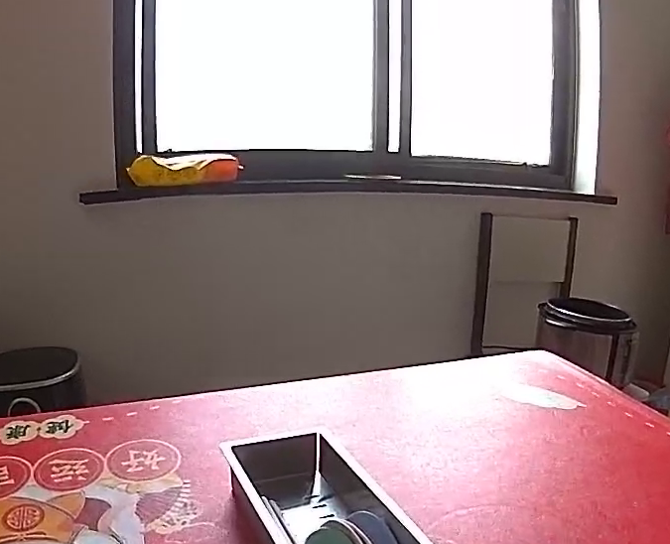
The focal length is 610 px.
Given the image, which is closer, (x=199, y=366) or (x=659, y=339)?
(x=199, y=366)

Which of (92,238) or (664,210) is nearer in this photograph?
(92,238)

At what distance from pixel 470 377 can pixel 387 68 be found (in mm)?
1099

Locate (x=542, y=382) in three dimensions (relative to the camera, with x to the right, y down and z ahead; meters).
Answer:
(0.278, 0.138, 0.773)

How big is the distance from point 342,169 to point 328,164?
42mm

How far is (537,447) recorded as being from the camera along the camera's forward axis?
0.592 meters

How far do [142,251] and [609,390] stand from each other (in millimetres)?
1015

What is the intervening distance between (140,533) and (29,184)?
1.028 m

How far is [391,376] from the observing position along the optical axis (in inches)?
30.56

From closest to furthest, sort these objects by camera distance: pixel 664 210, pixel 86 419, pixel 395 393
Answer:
pixel 86 419
pixel 395 393
pixel 664 210

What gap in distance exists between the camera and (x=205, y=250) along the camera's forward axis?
1.397 meters

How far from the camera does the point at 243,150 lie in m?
1.517

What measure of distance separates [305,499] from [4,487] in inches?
10.99

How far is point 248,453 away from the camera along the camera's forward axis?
0.506 meters

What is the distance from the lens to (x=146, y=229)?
133.5 cm

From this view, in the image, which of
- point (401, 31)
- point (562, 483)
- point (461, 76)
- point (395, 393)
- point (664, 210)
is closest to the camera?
point (562, 483)

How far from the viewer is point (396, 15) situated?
1.607 meters

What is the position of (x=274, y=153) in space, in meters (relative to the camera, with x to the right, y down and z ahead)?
(-0.149, -0.304, 1.536)

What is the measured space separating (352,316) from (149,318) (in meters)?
0.518

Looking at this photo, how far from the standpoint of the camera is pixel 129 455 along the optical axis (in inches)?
21.69

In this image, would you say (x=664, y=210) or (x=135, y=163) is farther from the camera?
(x=664, y=210)

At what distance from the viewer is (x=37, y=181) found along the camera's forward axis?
4.019 ft

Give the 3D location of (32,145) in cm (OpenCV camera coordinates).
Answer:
(-64.7, -30.1, 120.7)
